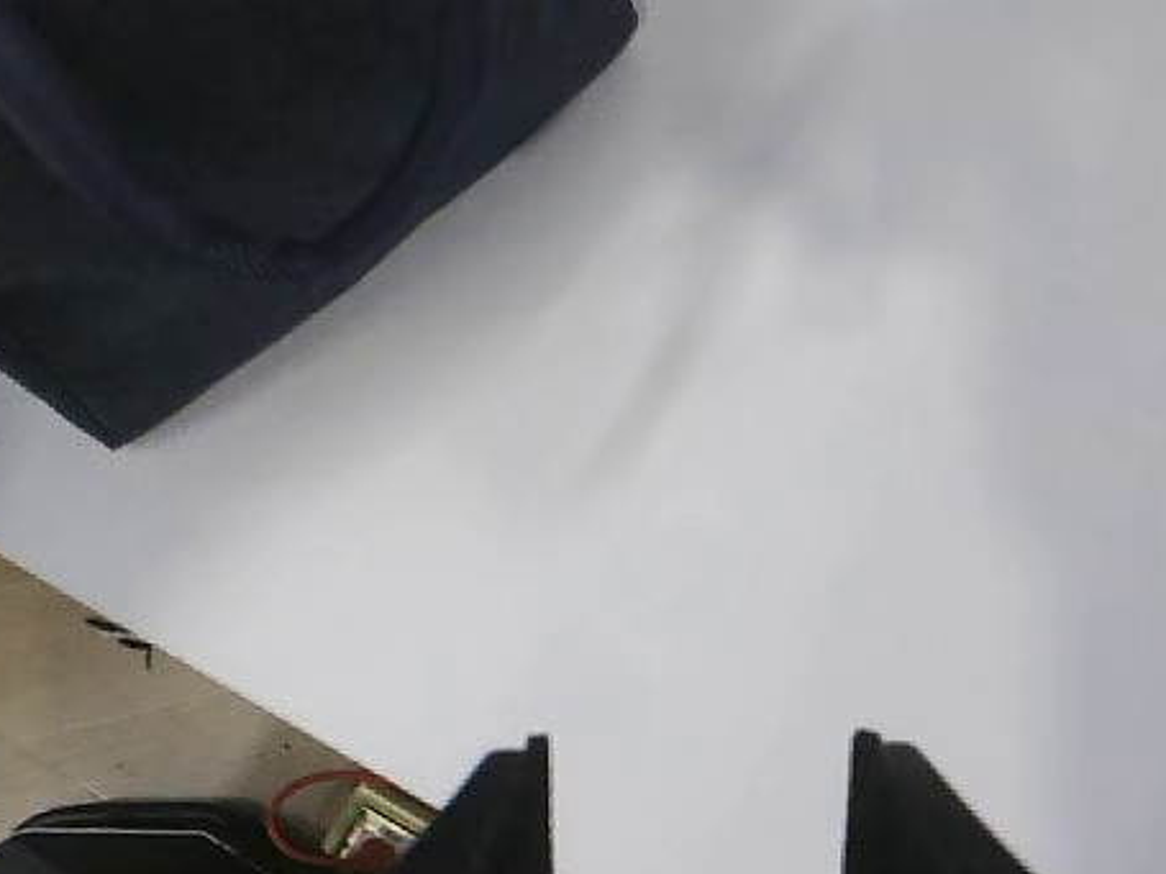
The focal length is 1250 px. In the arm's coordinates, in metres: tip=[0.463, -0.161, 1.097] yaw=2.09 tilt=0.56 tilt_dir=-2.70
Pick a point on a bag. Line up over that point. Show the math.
Bag: at (134, 188)
Going straight down, the gripper lands at: (633, 762)
Offset right in the picture ≈ -0.111 m
Offset up in the picture ≈ 0.128 m
Picture right, in the arm's axes = (cos(yaw), sin(yaw)) = (cos(2.09), sin(2.09)) = (-0.496, 0.868)
Picture up, in the arm's axes = (-sin(yaw), cos(yaw)) = (-0.868, -0.496)
Move = offset right × picture right + offset up × picture up = -0.111 × (-0.496, 0.868) + 0.128 × (-0.868, -0.496) = (-0.056, -0.160) m
New position = tip + move = (0.463, -0.161) + (-0.056, -0.160) = (0.407, -0.321) m
Length of the move = √((-0.056)² + (-0.160)²) = 0.170 m
Lined up before moving (within 0.02 m)? 0.170 ≥ 0.02, so no
